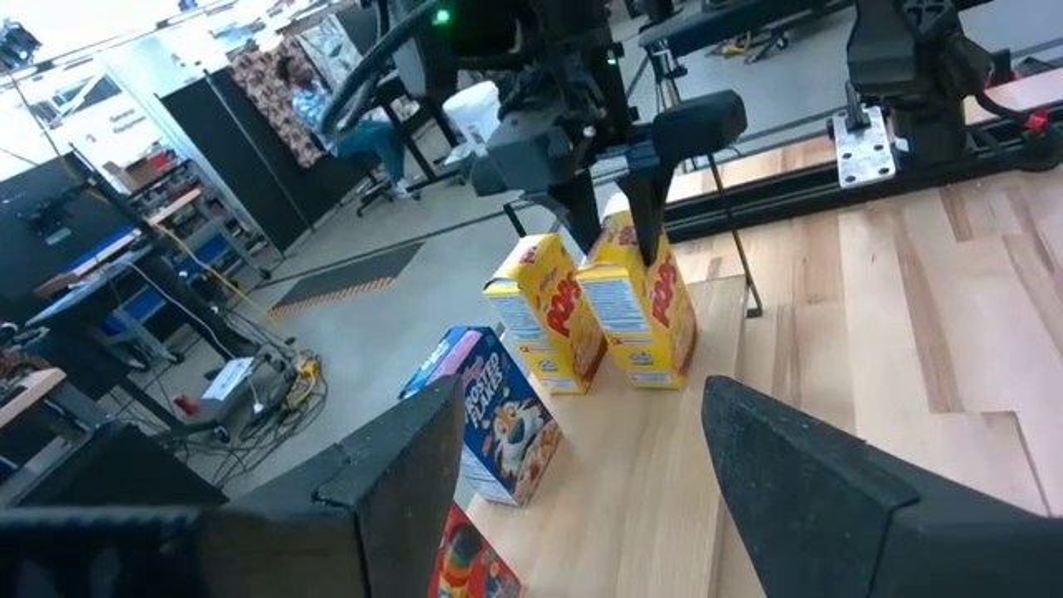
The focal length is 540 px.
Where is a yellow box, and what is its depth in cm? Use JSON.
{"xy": [533, 291], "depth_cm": 41.7}
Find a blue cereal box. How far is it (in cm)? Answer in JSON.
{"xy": [510, 426], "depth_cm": 39.1}
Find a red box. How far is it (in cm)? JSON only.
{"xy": [467, 563], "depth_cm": 30.7}
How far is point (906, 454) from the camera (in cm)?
34.3
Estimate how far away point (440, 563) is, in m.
0.29
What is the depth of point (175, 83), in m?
4.63
